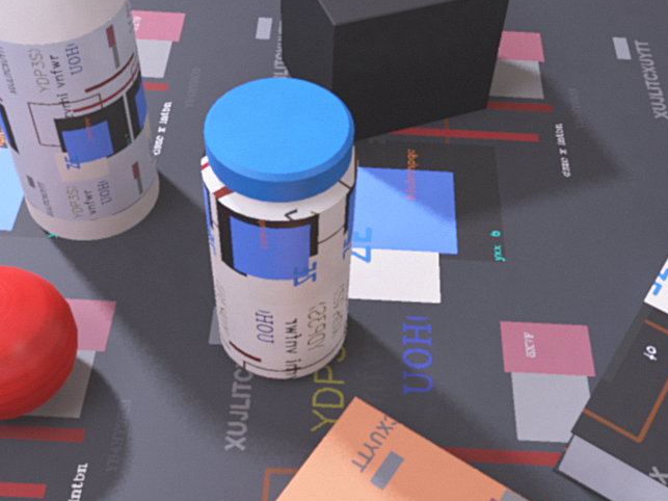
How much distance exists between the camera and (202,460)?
40.3cm

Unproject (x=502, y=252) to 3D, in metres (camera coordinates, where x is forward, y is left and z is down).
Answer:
(0.482, -0.088, 0.001)

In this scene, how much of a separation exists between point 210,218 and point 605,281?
0.715 feet

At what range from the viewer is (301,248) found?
0.353 meters

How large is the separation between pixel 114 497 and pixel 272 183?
158mm

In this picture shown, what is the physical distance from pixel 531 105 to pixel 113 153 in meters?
0.254

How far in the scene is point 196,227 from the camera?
0.486 meters

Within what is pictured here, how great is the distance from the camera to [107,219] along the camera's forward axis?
1.544 feet

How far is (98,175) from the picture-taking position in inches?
17.55

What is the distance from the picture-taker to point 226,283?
1.256 feet

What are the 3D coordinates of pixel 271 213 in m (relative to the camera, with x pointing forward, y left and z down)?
(0.338, 0.023, -0.013)

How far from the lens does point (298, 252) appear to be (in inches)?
13.94

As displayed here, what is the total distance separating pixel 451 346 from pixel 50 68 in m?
0.220

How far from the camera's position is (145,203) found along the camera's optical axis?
1.589ft

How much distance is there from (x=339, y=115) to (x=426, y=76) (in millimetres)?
179

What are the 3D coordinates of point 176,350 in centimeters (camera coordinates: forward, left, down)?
(43.8, 7.4, 4.7)

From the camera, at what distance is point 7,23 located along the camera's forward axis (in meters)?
0.374
